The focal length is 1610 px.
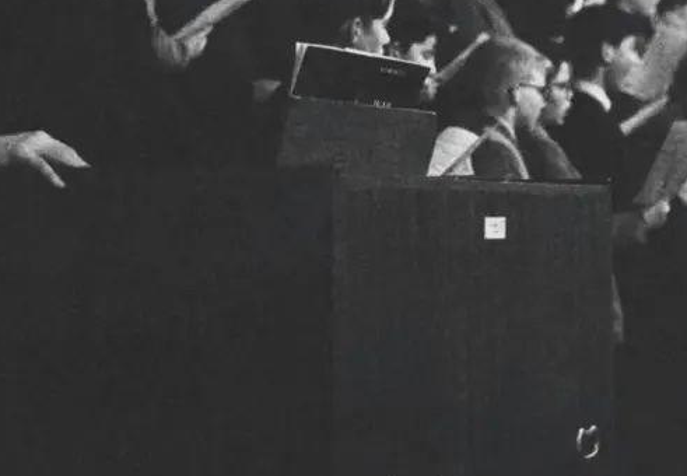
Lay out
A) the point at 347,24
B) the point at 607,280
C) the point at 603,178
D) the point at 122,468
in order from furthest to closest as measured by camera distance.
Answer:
the point at 603,178 → the point at 347,24 → the point at 607,280 → the point at 122,468

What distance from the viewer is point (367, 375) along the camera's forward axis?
2.01m

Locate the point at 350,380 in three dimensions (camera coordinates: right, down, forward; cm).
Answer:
(1, 17, 197)

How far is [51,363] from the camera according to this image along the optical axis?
83.7 inches

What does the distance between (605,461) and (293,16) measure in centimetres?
144

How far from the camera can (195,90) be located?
3.19 m

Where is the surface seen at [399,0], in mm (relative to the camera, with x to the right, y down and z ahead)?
(139, -588, 3981)

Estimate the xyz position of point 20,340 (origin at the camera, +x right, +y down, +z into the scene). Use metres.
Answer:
(-0.43, 0.14, 2.15)

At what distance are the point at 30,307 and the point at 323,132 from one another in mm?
467

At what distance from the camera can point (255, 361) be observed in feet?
6.52

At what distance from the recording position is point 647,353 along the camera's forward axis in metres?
4.66

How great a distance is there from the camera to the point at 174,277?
205 cm

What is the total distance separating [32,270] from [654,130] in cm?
289

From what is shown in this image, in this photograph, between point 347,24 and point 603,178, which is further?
point 603,178

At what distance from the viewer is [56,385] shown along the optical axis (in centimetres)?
212

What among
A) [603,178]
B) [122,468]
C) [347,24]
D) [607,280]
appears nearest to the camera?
[122,468]

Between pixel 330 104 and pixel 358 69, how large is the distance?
19cm

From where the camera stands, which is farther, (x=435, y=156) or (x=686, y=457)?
(x=686, y=457)

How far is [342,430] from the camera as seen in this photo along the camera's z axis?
1.95 meters

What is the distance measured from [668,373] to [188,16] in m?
1.89

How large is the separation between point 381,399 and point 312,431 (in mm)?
133

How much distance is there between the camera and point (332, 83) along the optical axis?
2.36 meters

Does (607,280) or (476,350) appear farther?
(607,280)
